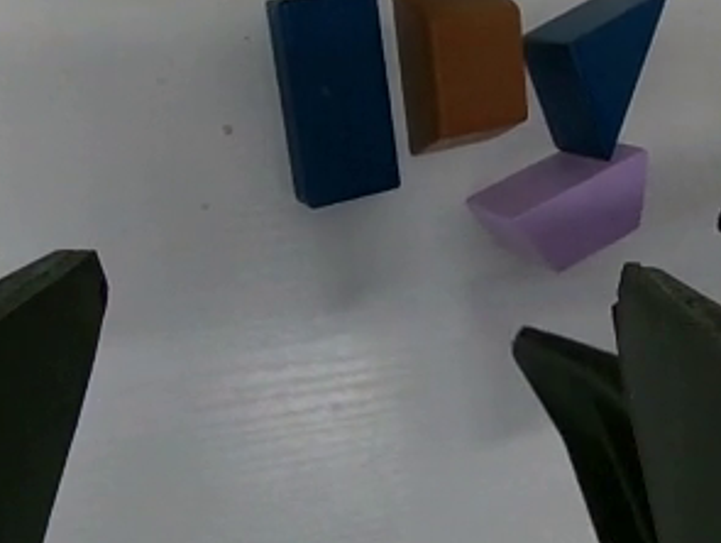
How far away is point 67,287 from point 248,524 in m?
0.186

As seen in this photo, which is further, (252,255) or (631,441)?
(252,255)

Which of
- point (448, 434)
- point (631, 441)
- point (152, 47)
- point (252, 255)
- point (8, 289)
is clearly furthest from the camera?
point (448, 434)

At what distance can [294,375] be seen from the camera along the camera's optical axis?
0.301 m

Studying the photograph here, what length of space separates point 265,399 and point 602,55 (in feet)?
0.480

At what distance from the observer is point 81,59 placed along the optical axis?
25.2cm

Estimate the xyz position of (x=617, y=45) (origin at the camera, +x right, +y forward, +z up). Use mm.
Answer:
(78, 283, 68)

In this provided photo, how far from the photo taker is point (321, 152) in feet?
0.885

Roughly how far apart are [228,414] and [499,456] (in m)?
0.102

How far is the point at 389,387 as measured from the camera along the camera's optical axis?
1.037ft

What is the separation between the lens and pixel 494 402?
334 mm

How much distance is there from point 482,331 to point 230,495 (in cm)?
9.6

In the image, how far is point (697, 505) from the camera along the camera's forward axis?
11.2cm

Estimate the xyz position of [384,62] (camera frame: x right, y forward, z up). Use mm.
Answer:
(7, 270, 60)

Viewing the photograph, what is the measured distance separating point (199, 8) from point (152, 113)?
3.2 cm

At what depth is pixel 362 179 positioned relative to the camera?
27.7 cm

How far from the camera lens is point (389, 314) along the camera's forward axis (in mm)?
309

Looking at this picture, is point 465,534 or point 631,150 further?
point 465,534

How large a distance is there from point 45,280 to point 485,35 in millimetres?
173

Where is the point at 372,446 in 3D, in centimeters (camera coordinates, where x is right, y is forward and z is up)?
(0.4, 31.9, -5.6)

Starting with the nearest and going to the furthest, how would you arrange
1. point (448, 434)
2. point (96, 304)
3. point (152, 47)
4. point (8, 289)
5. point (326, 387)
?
point (8, 289) < point (96, 304) < point (152, 47) < point (326, 387) < point (448, 434)

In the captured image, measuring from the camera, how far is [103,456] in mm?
284

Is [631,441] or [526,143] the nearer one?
[631,441]
